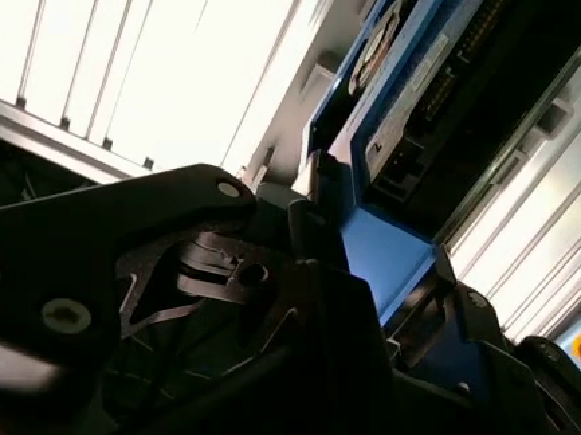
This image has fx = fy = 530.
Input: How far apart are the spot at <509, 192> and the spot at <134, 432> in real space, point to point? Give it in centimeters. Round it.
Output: approximately 47 cm
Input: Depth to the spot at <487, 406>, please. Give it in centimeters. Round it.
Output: approximately 9 cm
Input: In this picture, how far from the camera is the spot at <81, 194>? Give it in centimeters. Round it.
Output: approximately 9 cm
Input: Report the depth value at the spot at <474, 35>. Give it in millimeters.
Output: approximately 122 mm
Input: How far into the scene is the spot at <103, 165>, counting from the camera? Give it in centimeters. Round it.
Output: approximately 50 cm
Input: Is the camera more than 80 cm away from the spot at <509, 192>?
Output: no
